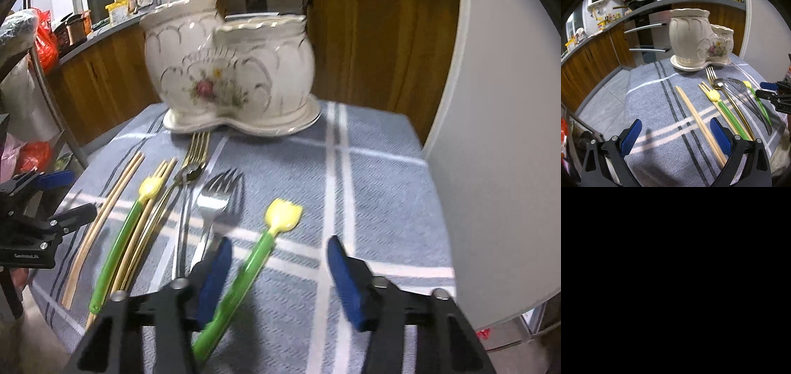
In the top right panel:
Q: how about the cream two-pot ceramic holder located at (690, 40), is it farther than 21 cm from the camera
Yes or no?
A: No.
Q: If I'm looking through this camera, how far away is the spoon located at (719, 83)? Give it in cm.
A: Approximately 17.8 cm.
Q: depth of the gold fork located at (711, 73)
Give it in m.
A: Approximately 0.197 m.
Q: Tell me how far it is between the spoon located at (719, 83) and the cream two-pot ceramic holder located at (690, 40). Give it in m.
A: Approximately 0.109 m.
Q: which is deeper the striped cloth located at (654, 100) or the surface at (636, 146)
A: The striped cloth located at (654, 100).
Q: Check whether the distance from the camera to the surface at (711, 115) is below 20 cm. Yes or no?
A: Yes.
